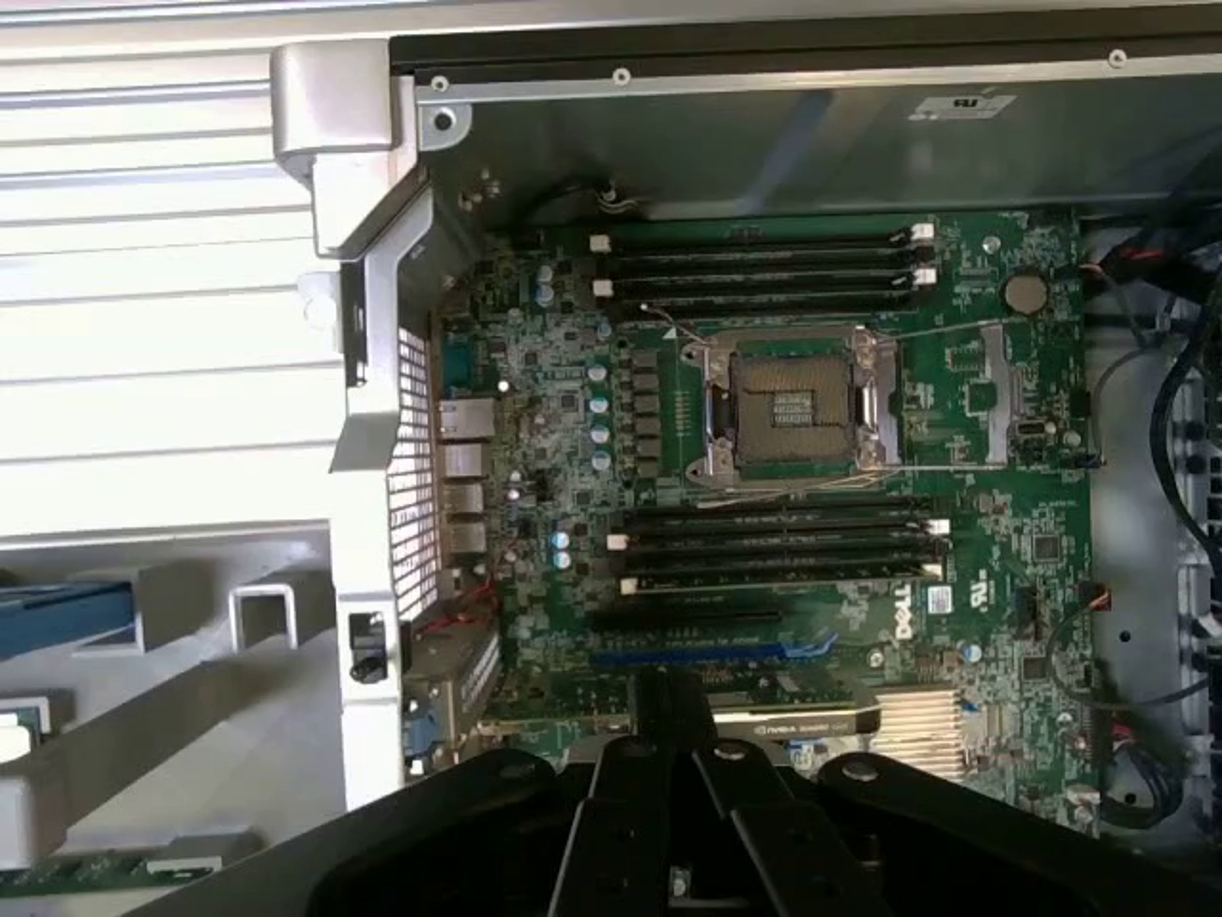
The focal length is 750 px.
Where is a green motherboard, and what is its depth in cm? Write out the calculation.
Pixel: (787, 444)
Edge pixels: (483, 535), (1090, 519)
Size in the image = sqrt((1090 - 483)**2 + (535 - 519)**2) = 607 px
True size ~ 29.3 cm
Distance from the camera = focal length * true size / size in the image = 750 * 29.3 / 607 = 36.2 cm
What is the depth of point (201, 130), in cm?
37.2
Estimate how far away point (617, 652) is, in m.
0.360
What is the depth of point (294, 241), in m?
0.372
